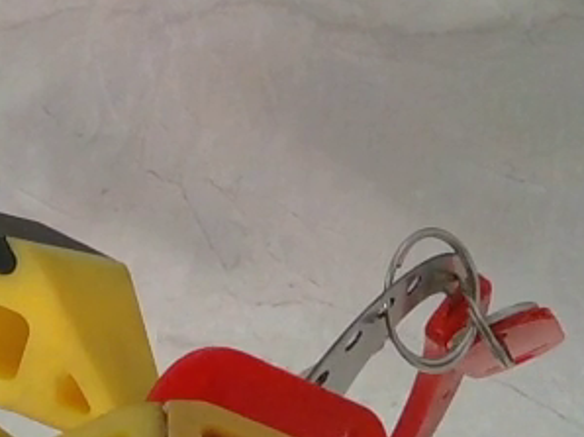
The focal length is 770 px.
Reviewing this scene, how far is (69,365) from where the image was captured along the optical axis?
0.374 feet

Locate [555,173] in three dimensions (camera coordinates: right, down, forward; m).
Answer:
(0.108, -0.020, 0.345)

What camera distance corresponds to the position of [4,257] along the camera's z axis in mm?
114

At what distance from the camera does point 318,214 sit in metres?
0.39

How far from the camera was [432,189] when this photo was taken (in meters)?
0.36

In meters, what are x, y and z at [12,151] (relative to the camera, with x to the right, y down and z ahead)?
(-0.189, -0.045, 0.499)

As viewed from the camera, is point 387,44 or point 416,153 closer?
point 416,153

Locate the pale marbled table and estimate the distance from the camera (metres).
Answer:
[183, 75], 0.454 metres

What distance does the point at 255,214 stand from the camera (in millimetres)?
401

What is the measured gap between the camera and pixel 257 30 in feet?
1.44

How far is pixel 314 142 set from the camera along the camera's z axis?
39.9 cm

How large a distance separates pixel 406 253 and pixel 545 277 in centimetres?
5.6

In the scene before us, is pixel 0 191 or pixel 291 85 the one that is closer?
pixel 291 85

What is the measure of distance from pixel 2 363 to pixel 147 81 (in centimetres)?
36.7

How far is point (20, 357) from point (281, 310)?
0.856ft

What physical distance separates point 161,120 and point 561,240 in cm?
22.7

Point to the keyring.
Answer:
(277, 394)

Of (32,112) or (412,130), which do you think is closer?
(412,130)

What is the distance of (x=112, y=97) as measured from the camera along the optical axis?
0.47 meters
